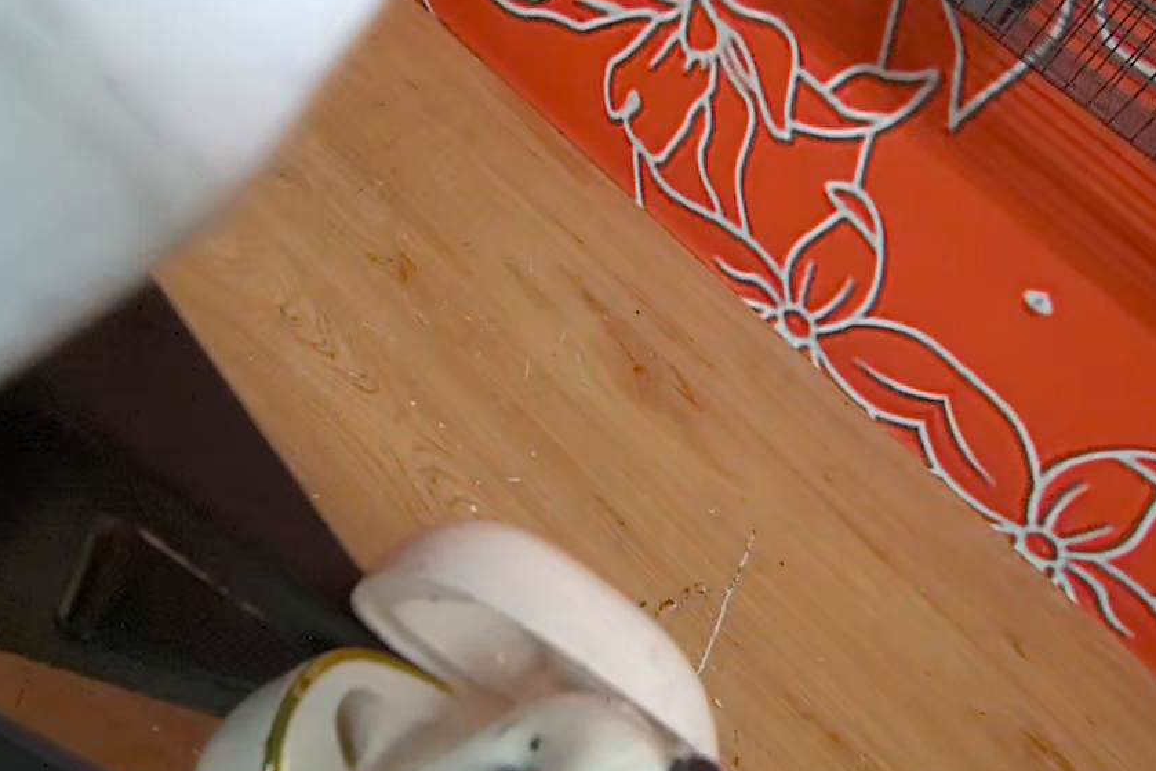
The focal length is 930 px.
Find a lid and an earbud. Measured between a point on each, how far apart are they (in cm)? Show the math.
Lid: at (482, 600), depth ≈ 11.1 cm
Earbud: at (592, 755), depth ≈ 9.2 cm
Gap across the image ≈ 1.6 cm
Depth gap = 11.1 - 9.2 = 1.9 cm
Total distance = sqrt(gap across the image^2 + depth gap^2) = sqrt(1.6^2 + 1.9^2) = 2.5 cm
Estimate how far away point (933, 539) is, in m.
0.632
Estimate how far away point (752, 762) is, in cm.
43.7
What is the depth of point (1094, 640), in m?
0.645
